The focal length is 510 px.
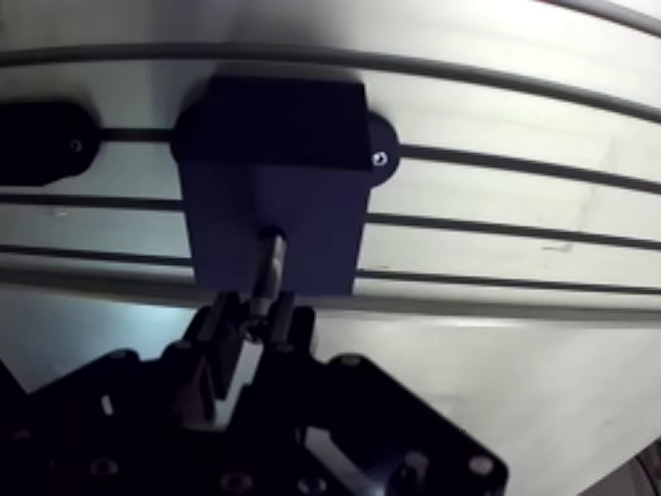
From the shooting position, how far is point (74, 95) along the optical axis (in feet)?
0.771

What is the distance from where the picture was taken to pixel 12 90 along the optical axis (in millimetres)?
229

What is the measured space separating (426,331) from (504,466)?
10.99 inches

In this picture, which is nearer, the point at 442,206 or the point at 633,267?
the point at 442,206

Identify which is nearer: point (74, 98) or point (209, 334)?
point (209, 334)

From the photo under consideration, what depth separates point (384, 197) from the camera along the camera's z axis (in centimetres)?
28.6

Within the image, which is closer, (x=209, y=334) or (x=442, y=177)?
(x=209, y=334)

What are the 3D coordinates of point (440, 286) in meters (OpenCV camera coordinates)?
(0.076, 0.027, 0.344)

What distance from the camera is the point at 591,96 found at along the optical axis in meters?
0.237

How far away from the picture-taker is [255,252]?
0.714 ft

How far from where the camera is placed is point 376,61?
23.1cm

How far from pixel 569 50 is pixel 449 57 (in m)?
0.062

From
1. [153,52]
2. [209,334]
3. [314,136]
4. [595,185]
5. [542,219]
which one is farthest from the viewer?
[542,219]

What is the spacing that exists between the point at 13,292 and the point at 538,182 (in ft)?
1.240

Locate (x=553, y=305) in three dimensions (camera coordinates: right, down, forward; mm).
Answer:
(171, 43, 360)

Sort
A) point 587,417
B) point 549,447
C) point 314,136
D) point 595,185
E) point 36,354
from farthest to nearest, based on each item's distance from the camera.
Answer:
point 549,447 > point 587,417 > point 36,354 > point 595,185 > point 314,136

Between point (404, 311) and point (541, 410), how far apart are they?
231mm

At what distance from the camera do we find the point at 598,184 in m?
0.274

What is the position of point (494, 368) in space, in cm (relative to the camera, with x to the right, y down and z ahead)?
(13.7, 10.1, 40.1)

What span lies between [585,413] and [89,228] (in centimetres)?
50.3

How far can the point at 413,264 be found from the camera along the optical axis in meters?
0.327

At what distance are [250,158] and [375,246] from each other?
0.472ft

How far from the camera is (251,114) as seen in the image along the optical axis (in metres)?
0.208
